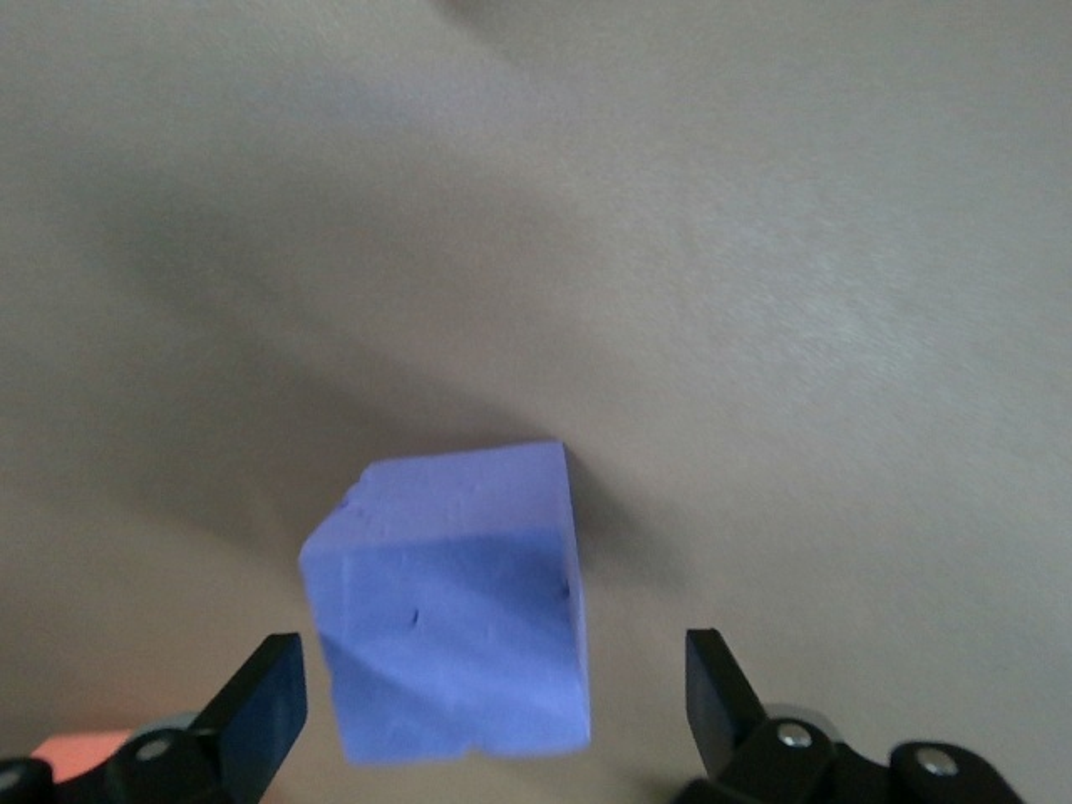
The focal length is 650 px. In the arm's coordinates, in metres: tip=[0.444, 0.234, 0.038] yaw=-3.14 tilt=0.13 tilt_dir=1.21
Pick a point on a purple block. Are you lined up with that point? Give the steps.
Purple block: pixel (454, 612)
Going straight down, the gripper lands at: (497, 640)
Offset right in the picture ≈ -0.006 m
Offset up in the picture ≈ 0.022 m
Picture right, in the arm's axes = (cos(yaw), sin(yaw)) = (cos(-3.14), sin(-3.14)) = (-1.000, -0.002)
Picture up, in the arm's axes = (-sin(yaw), cos(yaw)) = (0.002, -1.000)
Move = offset right × picture right + offset up × picture up = -0.006 × (-1.000, -0.002) + 0.022 × (0.002, -1.000) = (0.006, -0.022) m
Goal = tip + move = (0.444, 0.234) + (0.006, -0.022) = (0.450, 0.212) m
Length of the move = √(0.006² + (-0.022)²) = 0.023 m
Lined up (within 0.02 m)? 0.023 ≥ 0.02, so no
